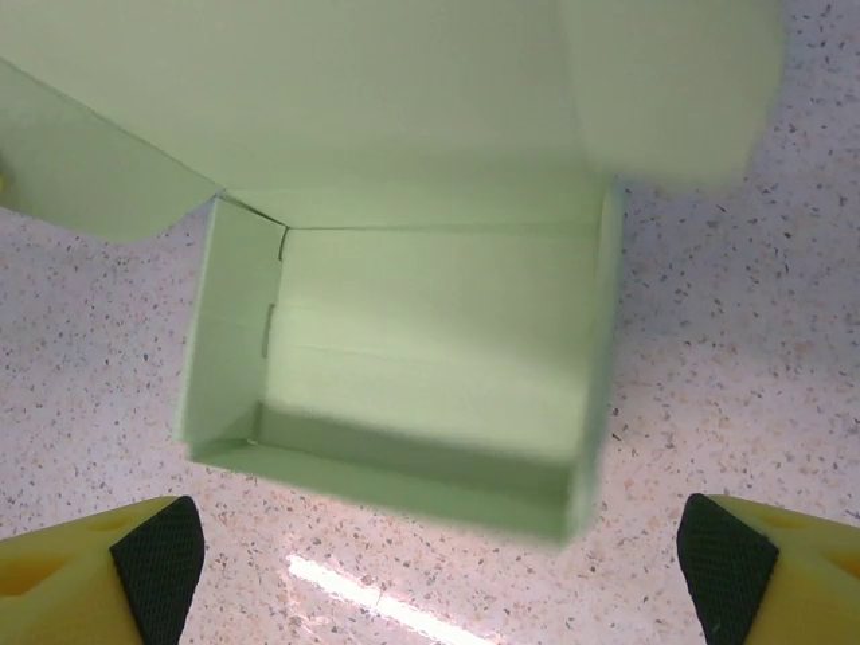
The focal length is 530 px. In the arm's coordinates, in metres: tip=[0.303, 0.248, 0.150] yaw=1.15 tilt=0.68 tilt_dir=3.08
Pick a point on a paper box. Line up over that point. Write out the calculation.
Paper box: pixel (407, 160)
Spot straight below the gripper: (527, 463)
Offset right in the picture ≈ -0.027 m
Offset up in the picture ≈ 0.101 m
Picture right, in the arm's axes = (cos(yaw), sin(yaw)) = (cos(1.15), sin(1.15)) = (0.408, 0.913)
Picture up, in the arm's axes = (-sin(yaw), cos(yaw)) = (-0.913, 0.408)
Move = offset right × picture right + offset up × picture up = -0.027 × (0.408, 0.913) + 0.101 × (-0.913, 0.408) = (-0.103, 0.017) m
Goal = tip + move = (0.303, 0.248) + (-0.103, 0.017) = (0.200, 0.265) m
Length of the move = √((-0.103)² + 0.017²) = 0.104 m
Lined up to begin with (within 0.02 m)? 0.104 ≥ 0.02, so no
